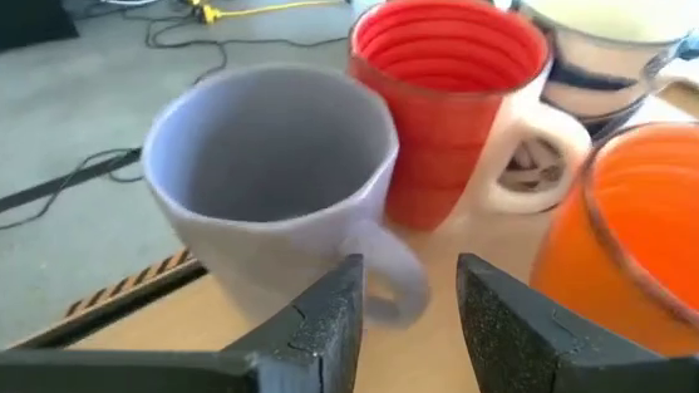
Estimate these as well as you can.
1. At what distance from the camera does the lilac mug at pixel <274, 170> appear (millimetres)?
182 millimetres
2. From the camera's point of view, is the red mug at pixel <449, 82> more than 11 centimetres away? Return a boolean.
true
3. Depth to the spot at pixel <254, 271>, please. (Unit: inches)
5.0 inches
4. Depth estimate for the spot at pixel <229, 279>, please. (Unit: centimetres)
13.7 centimetres
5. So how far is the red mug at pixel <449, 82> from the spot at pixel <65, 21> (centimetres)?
258.1 centimetres
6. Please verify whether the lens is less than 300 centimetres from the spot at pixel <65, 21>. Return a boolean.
true
